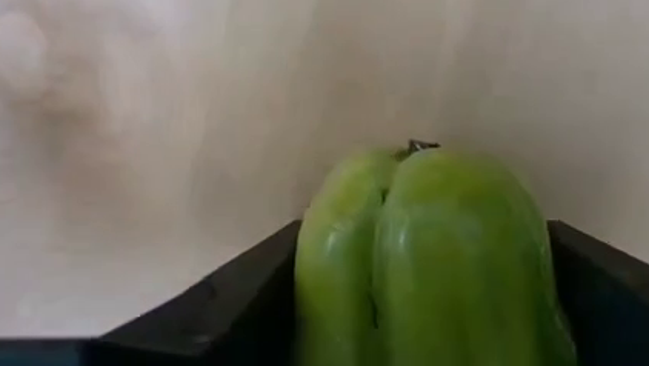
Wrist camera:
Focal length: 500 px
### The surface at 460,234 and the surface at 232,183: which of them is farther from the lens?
the surface at 232,183

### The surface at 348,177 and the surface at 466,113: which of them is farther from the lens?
the surface at 466,113

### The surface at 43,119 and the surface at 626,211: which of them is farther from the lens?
the surface at 626,211

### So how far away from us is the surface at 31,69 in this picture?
98 mm

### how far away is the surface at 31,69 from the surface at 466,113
89 mm

